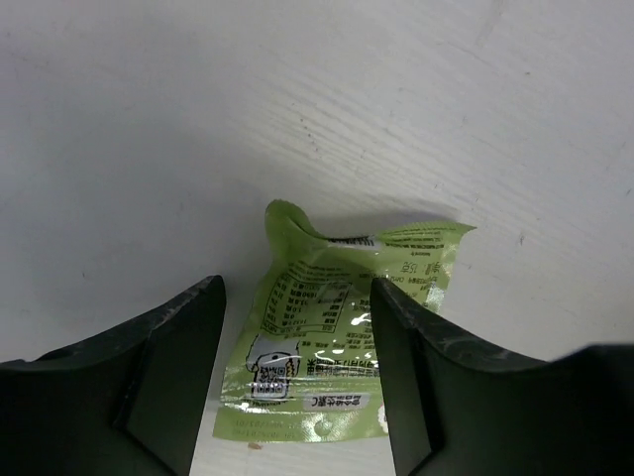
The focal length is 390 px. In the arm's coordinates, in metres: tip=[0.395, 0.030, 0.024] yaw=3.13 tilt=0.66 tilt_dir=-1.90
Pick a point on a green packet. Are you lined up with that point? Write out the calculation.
Green packet: at (302, 382)
Where the gripper would land if it went straight down: (295, 285)
Error right in the picture ≈ 0.002 m
Error up in the picture ≈ -0.043 m
Picture right, in the arm's axes = (cos(yaw), sin(yaw)) = (cos(3.13), sin(3.13)) = (-1.000, 0.012)
Picture up, in the arm's axes = (-sin(yaw), cos(yaw)) = (-0.012, -1.000)
Move = error right × picture right + error up × picture up = 0.002 × (-1.000, 0.012) + (-0.043) × (-0.012, -1.000) = (-0.001, 0.043) m
New position = tip + move = (0.395, 0.030) + (-0.001, 0.043) = (0.394, 0.073) m
Length of the move = √((-0.001)² + 0.043²) = 0.043 m
Lined up (within 0.02 m)? 0.043 ≥ 0.02, so no
